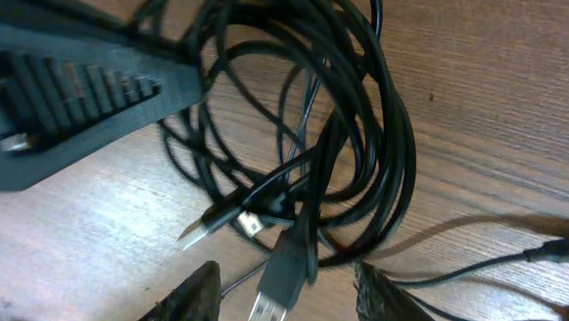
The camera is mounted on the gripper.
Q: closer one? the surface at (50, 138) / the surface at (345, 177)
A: surface at (50, 138)
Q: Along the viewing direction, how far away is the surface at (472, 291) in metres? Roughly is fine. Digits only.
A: 0.18
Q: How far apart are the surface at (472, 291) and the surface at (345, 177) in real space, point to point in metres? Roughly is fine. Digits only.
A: 0.10
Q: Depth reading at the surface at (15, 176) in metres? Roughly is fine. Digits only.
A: 0.11
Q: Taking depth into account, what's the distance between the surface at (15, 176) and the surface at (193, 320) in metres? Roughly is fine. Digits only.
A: 0.09
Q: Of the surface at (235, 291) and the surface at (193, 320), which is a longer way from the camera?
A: surface at (235, 291)
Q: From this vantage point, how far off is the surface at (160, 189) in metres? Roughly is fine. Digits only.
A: 0.25
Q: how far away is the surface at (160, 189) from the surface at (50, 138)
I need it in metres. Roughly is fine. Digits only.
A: 0.15
